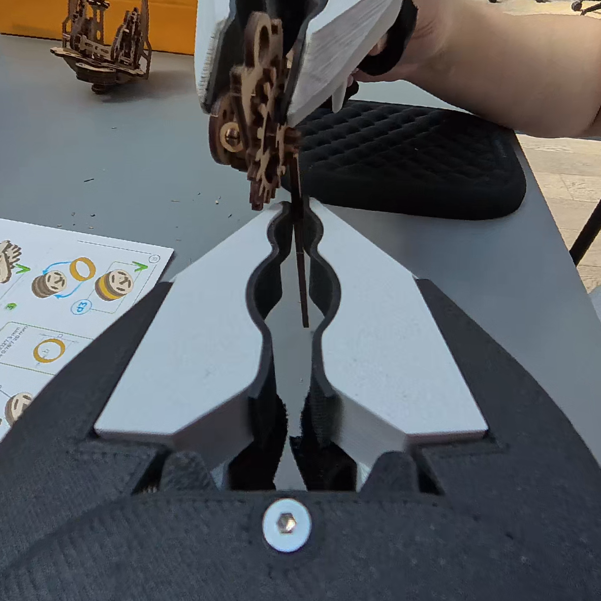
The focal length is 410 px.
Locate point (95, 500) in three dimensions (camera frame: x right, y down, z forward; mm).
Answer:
(-28, 26, 61)

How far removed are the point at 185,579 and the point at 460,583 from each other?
0.100ft

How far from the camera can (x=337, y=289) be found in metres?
0.094

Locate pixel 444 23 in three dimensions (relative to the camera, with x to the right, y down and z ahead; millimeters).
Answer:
(87, -170, 222)

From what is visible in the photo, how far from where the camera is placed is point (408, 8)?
0.145m

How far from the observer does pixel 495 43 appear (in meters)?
0.260

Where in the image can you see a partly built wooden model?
(96,37)

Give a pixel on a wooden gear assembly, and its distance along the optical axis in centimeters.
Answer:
(260, 117), 10.6 centimeters

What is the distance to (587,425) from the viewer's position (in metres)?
0.194

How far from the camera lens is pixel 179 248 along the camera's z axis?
0.806ft

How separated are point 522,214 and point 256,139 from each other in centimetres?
23.9

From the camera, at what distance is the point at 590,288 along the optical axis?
1204 mm

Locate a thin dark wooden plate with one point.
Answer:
[300, 270]

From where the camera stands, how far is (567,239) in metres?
1.310

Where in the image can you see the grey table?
[23,132]

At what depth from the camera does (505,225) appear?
27.0cm
